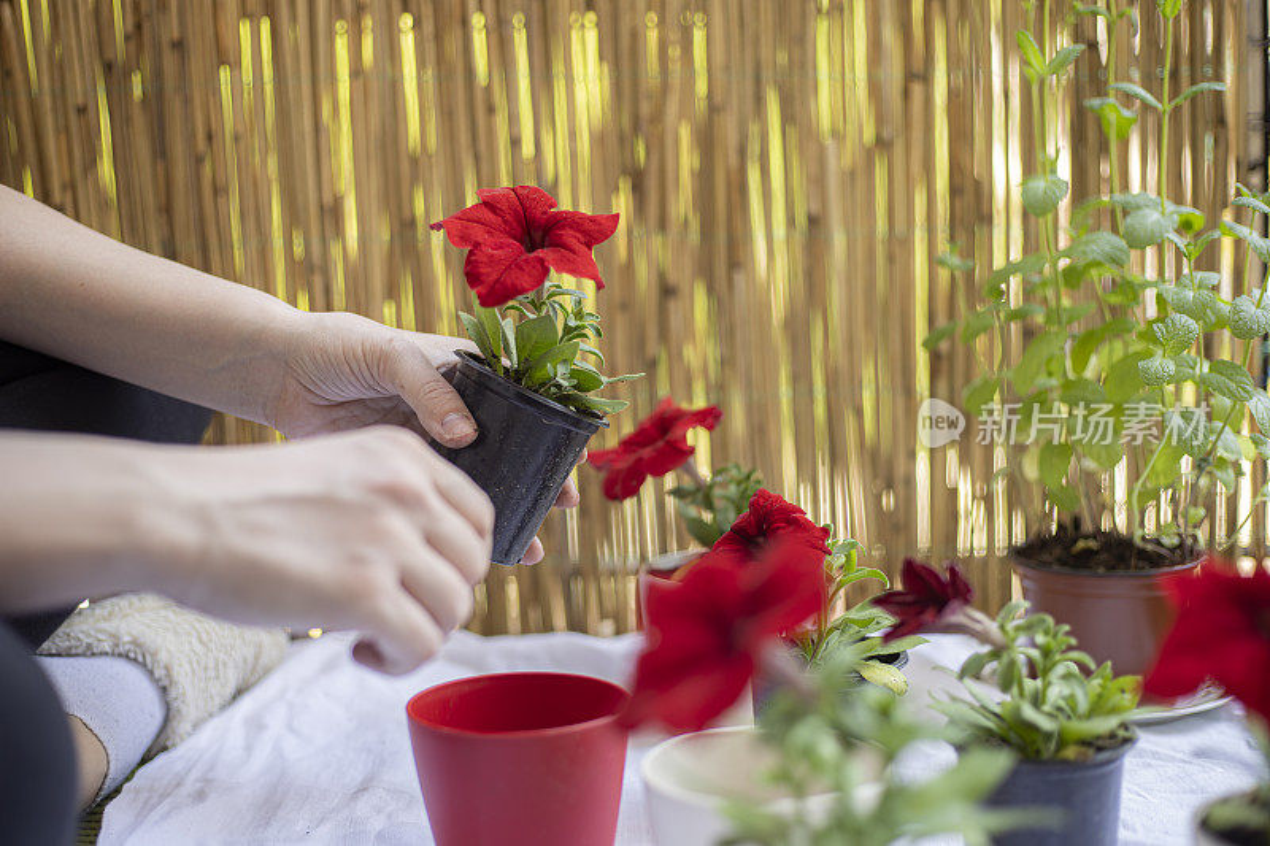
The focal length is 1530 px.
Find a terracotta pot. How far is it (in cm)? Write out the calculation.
Location: (1105, 610)
Opposite edges: (1015, 572), (1167, 632)
Apparent span = sqrt((1167 - 1015)^2 + (632 - 572)^2) = 163 px
Physical span ≈ 10.5 cm
Distance from the camera = focal length * physical span / apparent span = 1530 * 10.5 / 163 = 98.6 cm
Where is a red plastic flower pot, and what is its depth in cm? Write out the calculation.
Location: (519, 759)
Opposite edges: (415, 754), (624, 764)
Apparent span = sqrt((624 - 415)^2 + (764 - 754)^2) = 209 px
Physical span ≈ 9.8 cm
Distance from the camera = focal length * physical span / apparent span = 1530 * 9.8 / 209 = 71.7 cm
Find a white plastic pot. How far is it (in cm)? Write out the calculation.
Location: (715, 783)
Opposite edges: (645, 786), (877, 786)
Apparent span = 877 - 645 = 232 px
Physical span ≈ 9.8 cm
Distance from the camera = focal length * physical span / apparent span = 1530 * 9.8 / 232 = 64.6 cm
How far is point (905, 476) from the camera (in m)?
1.25
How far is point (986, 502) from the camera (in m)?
1.26
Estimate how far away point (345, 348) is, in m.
0.90
